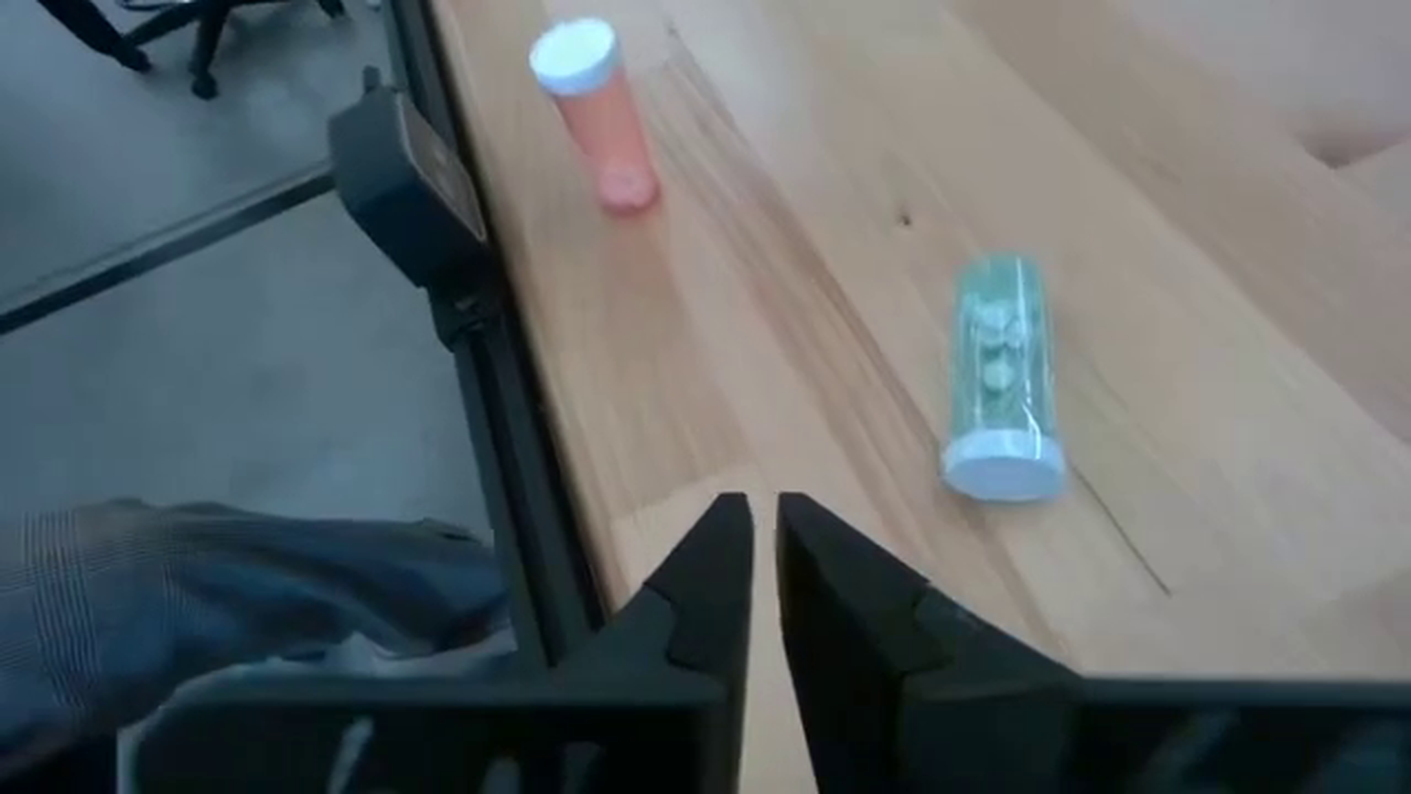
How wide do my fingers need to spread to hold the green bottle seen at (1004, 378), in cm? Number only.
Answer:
2.4
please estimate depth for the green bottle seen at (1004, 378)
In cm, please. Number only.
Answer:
17.3
